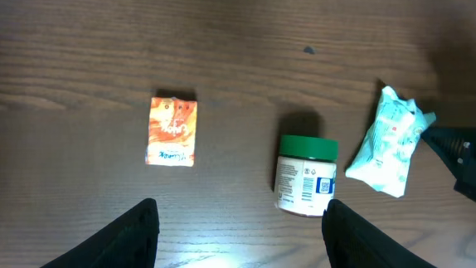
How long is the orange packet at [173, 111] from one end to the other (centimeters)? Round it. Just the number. 7
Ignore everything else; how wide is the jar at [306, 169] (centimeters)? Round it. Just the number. 6
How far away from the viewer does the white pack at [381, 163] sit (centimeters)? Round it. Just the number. 34
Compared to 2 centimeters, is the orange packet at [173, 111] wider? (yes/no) yes
